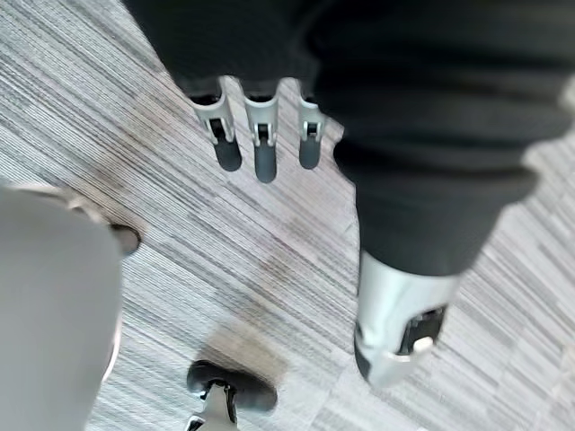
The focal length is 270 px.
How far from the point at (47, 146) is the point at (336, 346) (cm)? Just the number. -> 69.9
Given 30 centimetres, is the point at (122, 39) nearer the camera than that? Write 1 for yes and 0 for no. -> 0
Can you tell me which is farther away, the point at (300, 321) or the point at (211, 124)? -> point at (300, 321)
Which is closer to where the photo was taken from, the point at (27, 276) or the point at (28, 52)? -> point at (27, 276)
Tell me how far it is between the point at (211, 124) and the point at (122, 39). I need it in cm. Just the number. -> 57.6
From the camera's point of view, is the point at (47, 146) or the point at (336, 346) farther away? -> point at (336, 346)
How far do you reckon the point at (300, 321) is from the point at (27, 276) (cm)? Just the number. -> 51.5
